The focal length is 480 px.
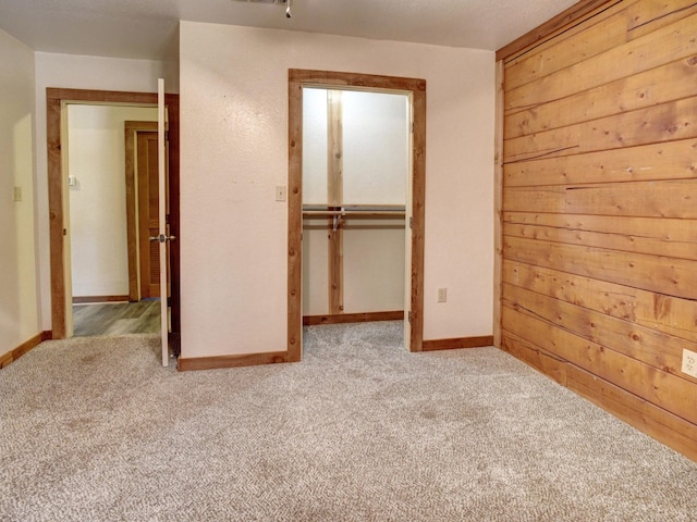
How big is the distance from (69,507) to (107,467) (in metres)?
0.27

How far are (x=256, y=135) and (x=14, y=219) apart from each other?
1.87m

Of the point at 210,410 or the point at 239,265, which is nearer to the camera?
the point at 210,410

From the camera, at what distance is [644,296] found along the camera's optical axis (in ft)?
7.51

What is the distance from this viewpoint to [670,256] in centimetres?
214

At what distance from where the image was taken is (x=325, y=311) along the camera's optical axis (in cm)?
448

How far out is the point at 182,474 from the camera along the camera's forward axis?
1894 millimetres

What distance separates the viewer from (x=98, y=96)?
12.2ft

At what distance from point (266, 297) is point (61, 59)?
8.15ft

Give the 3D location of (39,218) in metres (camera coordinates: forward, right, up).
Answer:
(3.76, -2.43, 0.34)

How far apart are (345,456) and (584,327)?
61.4 inches

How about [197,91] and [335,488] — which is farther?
[197,91]

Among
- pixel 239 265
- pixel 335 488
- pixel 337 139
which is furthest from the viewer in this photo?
pixel 337 139

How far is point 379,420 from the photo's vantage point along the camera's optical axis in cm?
240

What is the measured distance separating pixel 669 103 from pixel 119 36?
331 cm

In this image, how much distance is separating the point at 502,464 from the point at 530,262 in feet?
5.19

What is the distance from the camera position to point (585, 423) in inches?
93.8

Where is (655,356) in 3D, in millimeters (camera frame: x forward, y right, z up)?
(2240, 1436, -446)

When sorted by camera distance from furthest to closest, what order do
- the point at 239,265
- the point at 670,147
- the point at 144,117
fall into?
the point at 144,117 > the point at 239,265 > the point at 670,147

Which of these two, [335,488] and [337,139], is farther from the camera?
[337,139]

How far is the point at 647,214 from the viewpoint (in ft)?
7.43

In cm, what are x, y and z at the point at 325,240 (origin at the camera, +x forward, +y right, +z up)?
(445, -22, 19)

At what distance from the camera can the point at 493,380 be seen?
297cm
